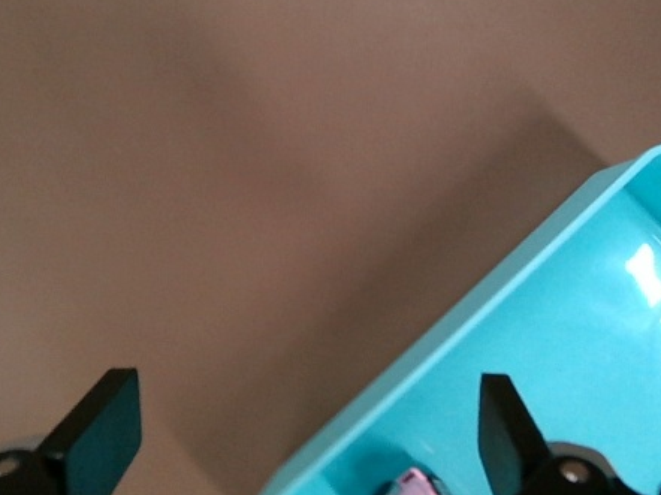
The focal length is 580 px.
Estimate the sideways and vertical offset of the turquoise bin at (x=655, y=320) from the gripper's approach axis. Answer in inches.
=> 7.8 in to the right, then 2.0 in down
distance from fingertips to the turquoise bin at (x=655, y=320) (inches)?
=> 10.7 in
